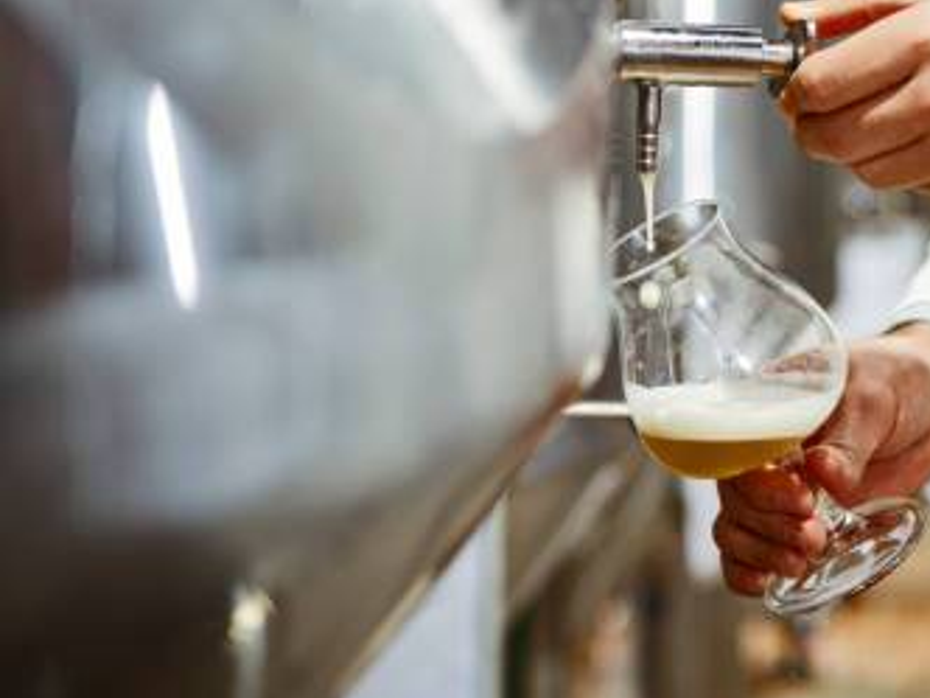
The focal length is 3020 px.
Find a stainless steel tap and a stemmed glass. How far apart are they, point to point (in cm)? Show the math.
Stainless steel tap: pixel (698, 65), depth ≈ 108.3 cm
Stemmed glass: pixel (743, 385), depth ≈ 118.3 cm
Gap across the image ≈ 11.6 cm
Depth gap = 118.3 − 108.3 = 10.0 cm
Distance = √(gap across the image² + depth gap²) = √(11.6² + 10.0²) = 15.3 cm
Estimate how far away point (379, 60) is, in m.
0.858
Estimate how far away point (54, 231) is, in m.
0.770
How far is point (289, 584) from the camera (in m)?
0.836
